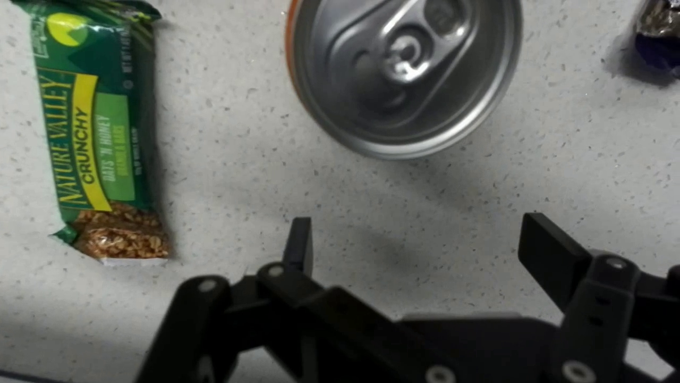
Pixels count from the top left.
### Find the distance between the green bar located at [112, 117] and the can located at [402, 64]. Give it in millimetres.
Roughly 139 mm.

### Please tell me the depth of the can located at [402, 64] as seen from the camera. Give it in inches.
Around 4 in.

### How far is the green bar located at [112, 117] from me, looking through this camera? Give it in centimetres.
Around 17 cm.

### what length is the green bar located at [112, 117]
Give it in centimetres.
5 cm or so.

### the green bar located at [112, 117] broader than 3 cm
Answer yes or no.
no

